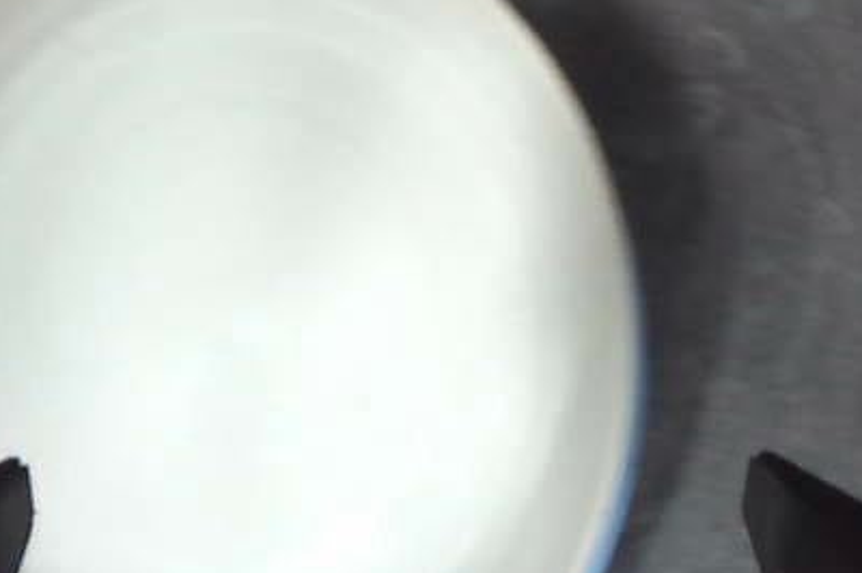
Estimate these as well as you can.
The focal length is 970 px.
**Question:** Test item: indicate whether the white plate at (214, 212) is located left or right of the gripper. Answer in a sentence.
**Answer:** Relative to the end effector, the white plate at (214, 212) falls on the left.

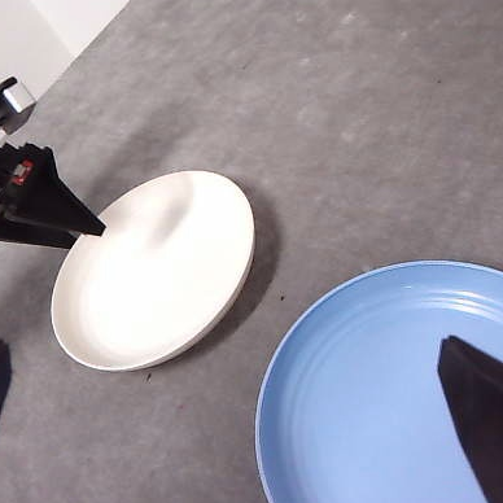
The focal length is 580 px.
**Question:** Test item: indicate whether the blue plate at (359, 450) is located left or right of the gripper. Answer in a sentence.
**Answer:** Relative to the end effector, the blue plate at (359, 450) falls on the right.

